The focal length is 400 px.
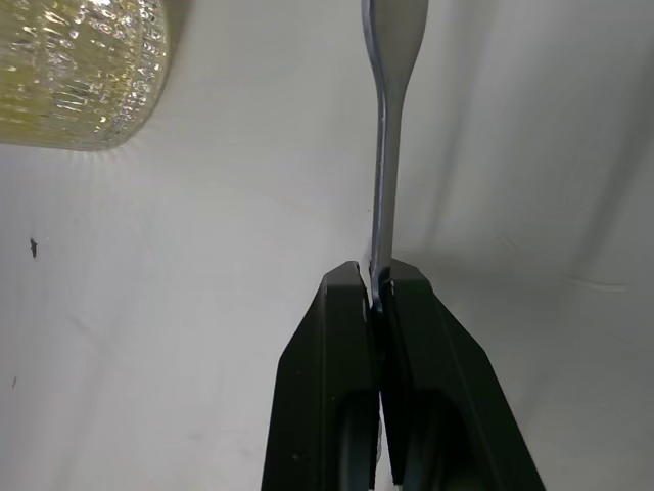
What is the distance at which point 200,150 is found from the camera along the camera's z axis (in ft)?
0.412

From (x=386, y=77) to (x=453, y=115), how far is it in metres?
0.032

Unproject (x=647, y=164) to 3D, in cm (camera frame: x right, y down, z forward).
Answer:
(7.2, -1.7, 8.8)

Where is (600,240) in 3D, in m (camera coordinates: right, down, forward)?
(0.064, 0.000, 0.093)

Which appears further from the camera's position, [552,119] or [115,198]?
[115,198]

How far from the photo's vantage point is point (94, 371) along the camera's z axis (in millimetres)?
150

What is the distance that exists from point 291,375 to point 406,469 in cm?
2.5

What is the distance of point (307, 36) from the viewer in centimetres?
10.9

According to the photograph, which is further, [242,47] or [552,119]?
[242,47]

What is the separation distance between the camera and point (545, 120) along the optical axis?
9.3 cm

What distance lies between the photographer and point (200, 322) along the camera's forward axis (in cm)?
13.2

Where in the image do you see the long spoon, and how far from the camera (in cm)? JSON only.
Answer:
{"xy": [385, 153], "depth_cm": 8.2}

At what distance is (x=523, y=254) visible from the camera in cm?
9.8

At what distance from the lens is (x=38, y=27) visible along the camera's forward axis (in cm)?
11.0

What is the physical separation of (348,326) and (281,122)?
6.8 centimetres

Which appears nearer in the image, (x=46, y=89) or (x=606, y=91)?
(x=606, y=91)

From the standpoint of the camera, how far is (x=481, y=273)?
10.1cm

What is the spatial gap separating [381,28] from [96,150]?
0.114 meters
